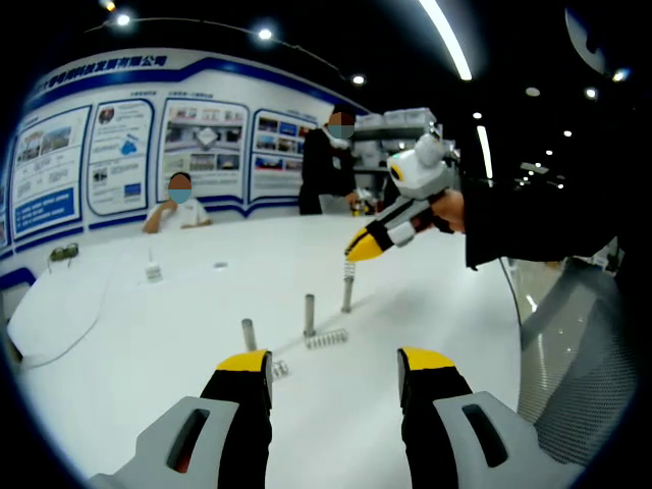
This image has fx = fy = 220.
Q: How far is the point at (146,257) away from the point at (337,235), in feet? Round it. Use a full sentence.
A: The point at (146,257) and the point at (337,235) sit about 2 feet from each other.
Q: Which is the more distant of the point at (337,235) and the point at (236,174)? Use a full sentence.
A: Of the point at (337,235) and the point at (236,174), the camera is farther from the point at (236,174).
Q: depth of the point at (242,111)
I need it in feet. Round it. Tell me briefly.
A: The point at (242,111) sits 6 feet from the camera.
Q: Please tell me the depth of the point at (306,90) as seen from the camera. I need it in feet. Round it. Use a full sentence.
A: The distance from the camera to the point at (306,90) is 8 feet.
